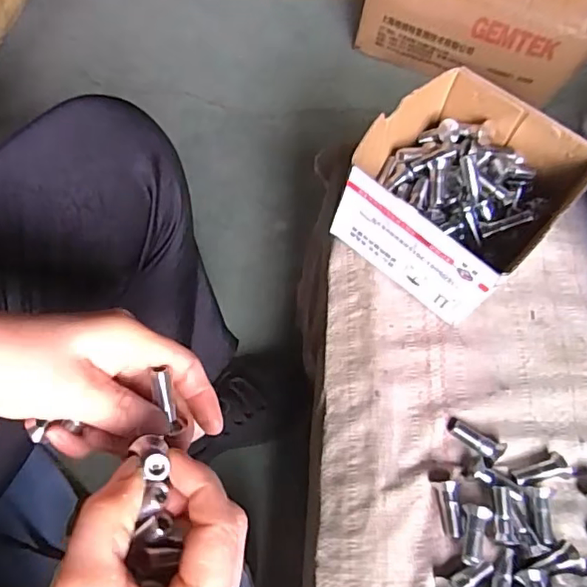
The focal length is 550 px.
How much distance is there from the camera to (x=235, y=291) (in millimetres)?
796

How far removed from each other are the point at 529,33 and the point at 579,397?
0.700m

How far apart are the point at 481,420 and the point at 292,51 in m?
0.844

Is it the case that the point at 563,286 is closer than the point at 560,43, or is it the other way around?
the point at 563,286

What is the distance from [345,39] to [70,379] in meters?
0.997

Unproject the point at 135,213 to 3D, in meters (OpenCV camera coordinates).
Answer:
(-0.114, -0.058, 0.387)

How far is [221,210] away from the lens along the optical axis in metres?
0.869

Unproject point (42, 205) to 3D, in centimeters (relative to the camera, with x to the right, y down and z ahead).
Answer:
(-17.3, -6.0, 36.2)

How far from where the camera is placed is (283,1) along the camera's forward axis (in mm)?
1133

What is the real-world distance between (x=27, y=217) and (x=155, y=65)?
29.22 inches

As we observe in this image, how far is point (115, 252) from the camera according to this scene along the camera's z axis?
15.51 inches

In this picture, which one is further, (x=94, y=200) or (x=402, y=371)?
(x=402, y=371)

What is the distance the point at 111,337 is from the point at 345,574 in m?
0.225

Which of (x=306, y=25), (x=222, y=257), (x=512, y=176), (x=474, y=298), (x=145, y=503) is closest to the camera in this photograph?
(x=145, y=503)

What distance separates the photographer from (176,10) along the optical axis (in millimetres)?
1097

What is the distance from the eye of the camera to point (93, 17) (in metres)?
1.063

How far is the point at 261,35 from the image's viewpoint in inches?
42.00

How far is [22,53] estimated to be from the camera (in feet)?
3.109

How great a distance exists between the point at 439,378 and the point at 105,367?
26.4 cm

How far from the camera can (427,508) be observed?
1.263ft

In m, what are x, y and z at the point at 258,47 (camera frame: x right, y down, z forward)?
(-0.071, -0.458, 1.048)

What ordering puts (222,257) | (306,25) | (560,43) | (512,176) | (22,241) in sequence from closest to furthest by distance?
(22,241), (512,176), (222,257), (560,43), (306,25)

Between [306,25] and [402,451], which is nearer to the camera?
[402,451]
